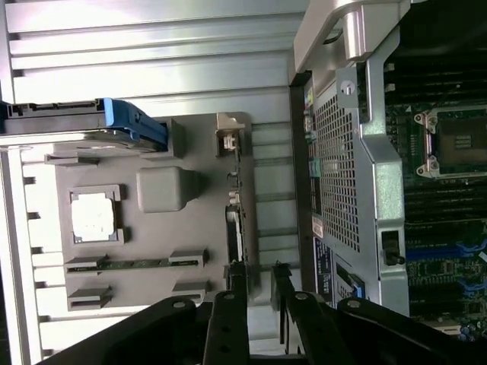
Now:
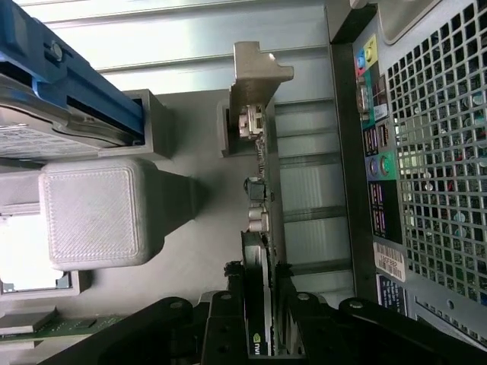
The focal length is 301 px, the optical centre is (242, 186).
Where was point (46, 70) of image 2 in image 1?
[135, 126]
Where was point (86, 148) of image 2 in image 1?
[132, 152]
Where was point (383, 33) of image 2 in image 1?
[314, 89]
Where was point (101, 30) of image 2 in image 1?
[136, 69]
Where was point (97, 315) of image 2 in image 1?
[134, 259]
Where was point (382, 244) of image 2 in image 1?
[315, 217]
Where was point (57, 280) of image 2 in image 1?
[109, 235]
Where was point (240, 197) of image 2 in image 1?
[225, 184]
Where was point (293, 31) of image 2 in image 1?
[266, 74]
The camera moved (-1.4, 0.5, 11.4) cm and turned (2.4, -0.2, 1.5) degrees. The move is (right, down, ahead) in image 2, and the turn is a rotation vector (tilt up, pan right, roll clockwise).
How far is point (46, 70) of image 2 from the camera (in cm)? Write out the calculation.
Same point in image 1: (135, 126)
Lens distortion: small
Corrected for the turn = (135, 126) rotated by (-2.4, 0.2, -1.5) degrees = (136, 142)
Disparity in x = 136 - 46 = 90 px
Pixels from centre = 136 - 242 = -106 px
Depth = (focal length * move right - pixels from centre * move ahead) / disparity = (301 * (-1.4) - (-106) * 11.4) / 90 = (-421.4 - (-1208.4)) / 90 = 787 / 90 = 8.7 cm
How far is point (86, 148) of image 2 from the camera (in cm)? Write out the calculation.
Same point in image 1: (132, 152)
Lens distortion: small
Corrected for the turn = (132, 152) rotated by (-2.4, 0.2, -1.5) degrees = (133, 168)
Disparity in x = 133 - 86 = 47 px
Pixels from centre = 133 - 242 = -109 px
Depth = (focal length * move right - pixels from centre * move ahead) / disparity = (301 * (-1.4) - (-109) * 11.4) / 47 = (-421.4 - (-1242.6)) / 47 = 821.2 / 47 = 17.5 cm
